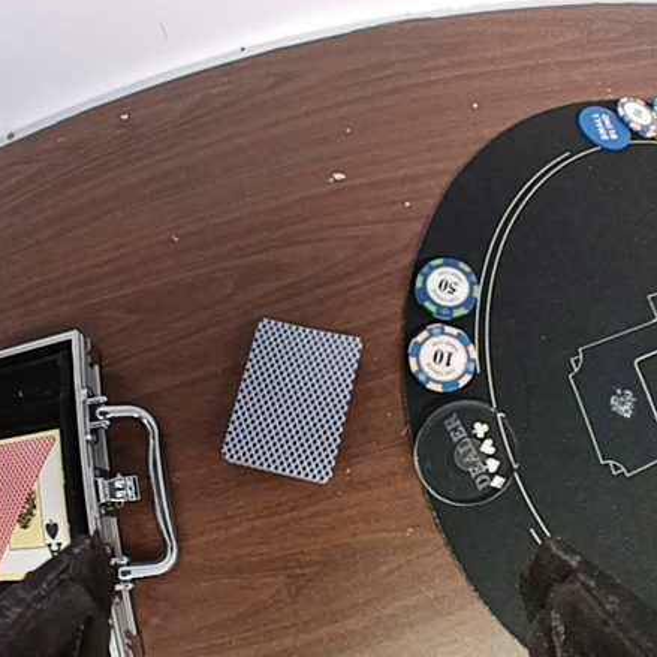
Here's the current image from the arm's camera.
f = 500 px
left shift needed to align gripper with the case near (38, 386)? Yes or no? yes
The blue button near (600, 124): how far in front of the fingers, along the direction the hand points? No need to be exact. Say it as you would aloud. thirty-three centimetres
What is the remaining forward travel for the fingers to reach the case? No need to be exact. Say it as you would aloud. nineteen centimetres
